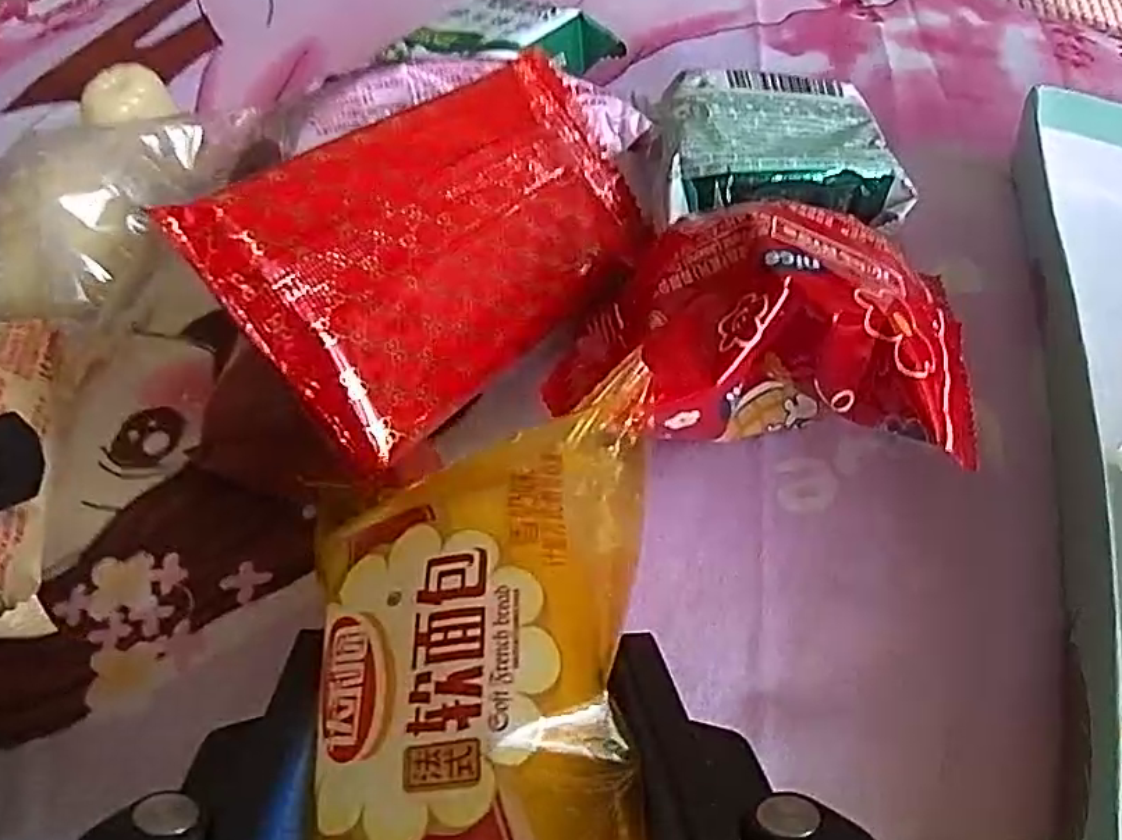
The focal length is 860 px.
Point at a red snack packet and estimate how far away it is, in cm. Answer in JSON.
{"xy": [415, 255], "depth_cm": 15.5}
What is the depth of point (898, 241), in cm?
20.0
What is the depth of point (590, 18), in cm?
26.1
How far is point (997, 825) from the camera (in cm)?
11.5
